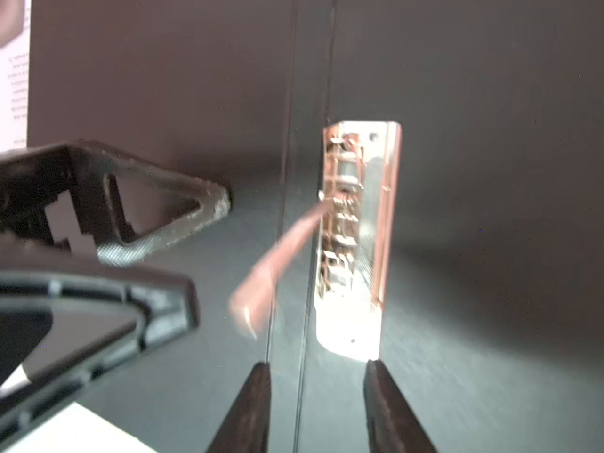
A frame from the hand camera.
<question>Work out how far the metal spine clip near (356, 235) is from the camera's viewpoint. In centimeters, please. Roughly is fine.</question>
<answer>Approx. 15 cm</answer>
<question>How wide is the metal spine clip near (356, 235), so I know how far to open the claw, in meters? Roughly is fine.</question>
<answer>Approx. 0.03 m</answer>
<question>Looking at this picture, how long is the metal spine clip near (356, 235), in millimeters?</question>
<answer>Approx. 105 mm</answer>
